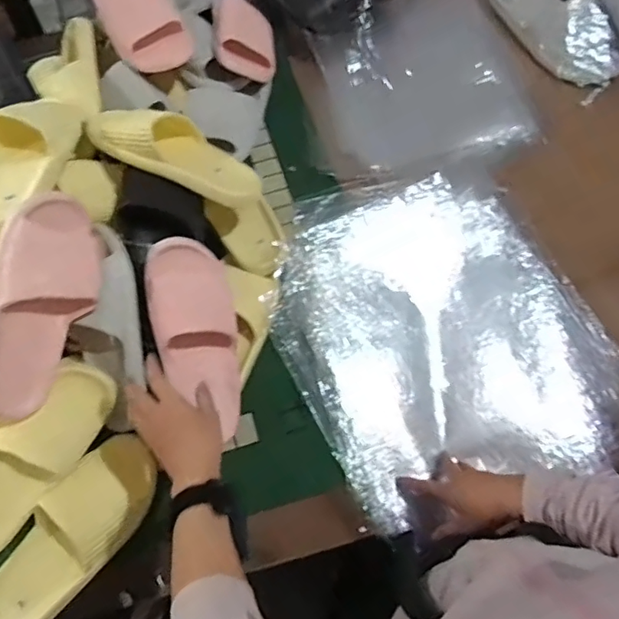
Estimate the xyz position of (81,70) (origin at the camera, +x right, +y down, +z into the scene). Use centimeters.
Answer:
(-33.7, -35.4, 80.0)

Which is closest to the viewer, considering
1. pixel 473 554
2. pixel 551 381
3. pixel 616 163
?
pixel 473 554

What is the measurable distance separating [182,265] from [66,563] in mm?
377

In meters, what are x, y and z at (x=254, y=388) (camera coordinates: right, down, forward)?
(-0.073, 0.105, 0.738)

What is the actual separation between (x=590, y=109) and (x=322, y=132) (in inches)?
16.60

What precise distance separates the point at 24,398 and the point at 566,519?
571 mm

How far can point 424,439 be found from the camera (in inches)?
28.54

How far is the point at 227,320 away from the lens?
705mm

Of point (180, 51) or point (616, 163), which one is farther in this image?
point (616, 163)

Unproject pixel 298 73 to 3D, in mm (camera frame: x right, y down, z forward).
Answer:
(-20, -413, 965)

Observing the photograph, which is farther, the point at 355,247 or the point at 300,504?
the point at 355,247

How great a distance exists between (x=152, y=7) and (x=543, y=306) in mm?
698

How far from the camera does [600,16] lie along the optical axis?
0.880 metres

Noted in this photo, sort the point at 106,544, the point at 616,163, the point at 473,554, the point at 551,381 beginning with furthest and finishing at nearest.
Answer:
the point at 616,163
the point at 551,381
the point at 106,544
the point at 473,554

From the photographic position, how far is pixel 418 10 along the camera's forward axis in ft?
2.956

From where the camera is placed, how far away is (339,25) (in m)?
0.865

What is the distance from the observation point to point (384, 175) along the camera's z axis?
0.849 meters

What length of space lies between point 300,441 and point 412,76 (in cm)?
59.3

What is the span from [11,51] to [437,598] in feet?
2.814

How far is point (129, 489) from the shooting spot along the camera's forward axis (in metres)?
0.677

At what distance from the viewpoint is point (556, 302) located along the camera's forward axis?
0.761m

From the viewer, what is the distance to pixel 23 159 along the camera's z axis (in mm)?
658

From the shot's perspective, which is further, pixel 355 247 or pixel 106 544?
pixel 355 247
